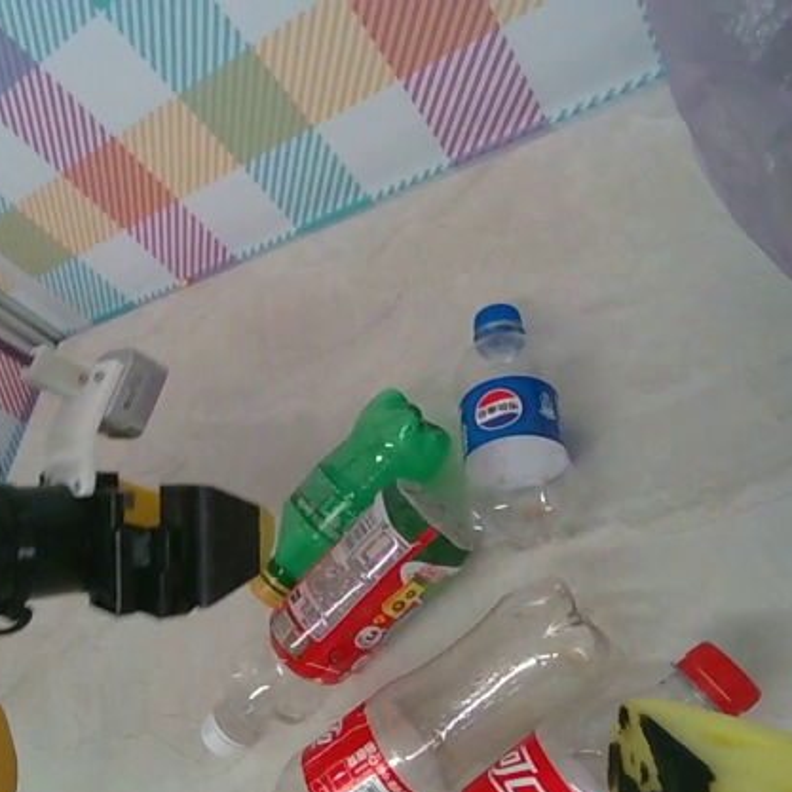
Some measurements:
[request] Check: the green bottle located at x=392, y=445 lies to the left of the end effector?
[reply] Nope.
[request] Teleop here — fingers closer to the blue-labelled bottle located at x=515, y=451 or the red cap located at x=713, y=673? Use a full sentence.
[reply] Comparing distances from the fingertips to the blue-labelled bottle located at x=515, y=451 and to the red cap located at x=713, y=673, the shorter one belongs to the red cap.
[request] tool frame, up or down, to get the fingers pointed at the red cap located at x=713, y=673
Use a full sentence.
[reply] For pointing at the red cap located at x=713, y=673, the required vertical shift in the gripper's own frame is down.
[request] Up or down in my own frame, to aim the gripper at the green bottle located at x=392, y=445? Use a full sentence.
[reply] To aim directly at the green bottle located at x=392, y=445, the end effector must shift, in its own frame, down.
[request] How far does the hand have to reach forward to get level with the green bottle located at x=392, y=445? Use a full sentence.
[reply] The forward distance from the fingertips along the tool axis to the green bottle located at x=392, y=445 is 34.8 centimetres.
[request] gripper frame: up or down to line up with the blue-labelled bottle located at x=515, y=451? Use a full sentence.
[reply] In the gripper's frame, the vertical direction toward the blue-labelled bottle located at x=515, y=451 is down.
